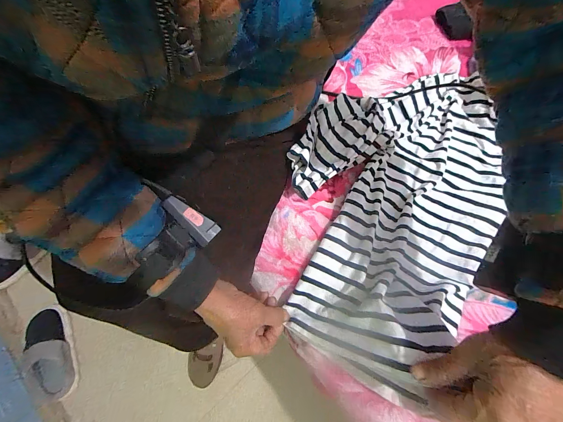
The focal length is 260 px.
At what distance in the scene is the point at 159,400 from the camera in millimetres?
740

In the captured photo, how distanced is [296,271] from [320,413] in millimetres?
625

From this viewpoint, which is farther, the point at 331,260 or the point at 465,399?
the point at 331,260

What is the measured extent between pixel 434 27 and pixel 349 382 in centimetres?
69.3

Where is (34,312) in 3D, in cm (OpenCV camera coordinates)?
(-73.8, 30.5, 76.5)

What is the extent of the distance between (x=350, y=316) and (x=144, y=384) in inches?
29.92

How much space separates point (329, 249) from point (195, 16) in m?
0.288

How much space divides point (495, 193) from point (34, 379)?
1.090 meters

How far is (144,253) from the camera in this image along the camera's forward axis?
0.839 ft

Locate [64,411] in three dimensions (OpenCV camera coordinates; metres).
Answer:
(-0.556, 0.513, 0.653)

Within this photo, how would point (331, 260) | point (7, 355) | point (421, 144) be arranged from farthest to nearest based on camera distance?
1. point (7, 355)
2. point (421, 144)
3. point (331, 260)

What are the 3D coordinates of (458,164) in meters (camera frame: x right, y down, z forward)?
(0.282, -0.074, 0.407)

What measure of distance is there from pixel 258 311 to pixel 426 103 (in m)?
0.435

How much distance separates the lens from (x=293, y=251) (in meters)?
0.368

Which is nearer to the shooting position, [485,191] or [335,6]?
[335,6]

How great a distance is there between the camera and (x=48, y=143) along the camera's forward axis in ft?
0.689

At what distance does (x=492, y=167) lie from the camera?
1.317ft

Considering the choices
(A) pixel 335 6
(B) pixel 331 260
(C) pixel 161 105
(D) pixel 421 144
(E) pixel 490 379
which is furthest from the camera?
(D) pixel 421 144

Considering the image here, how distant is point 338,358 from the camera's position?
12.83 inches

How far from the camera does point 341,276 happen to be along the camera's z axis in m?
0.329

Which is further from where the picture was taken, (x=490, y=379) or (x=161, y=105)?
(x=161, y=105)

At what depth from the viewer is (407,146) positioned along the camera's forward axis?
0.416 m

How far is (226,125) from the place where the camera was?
28.3 centimetres
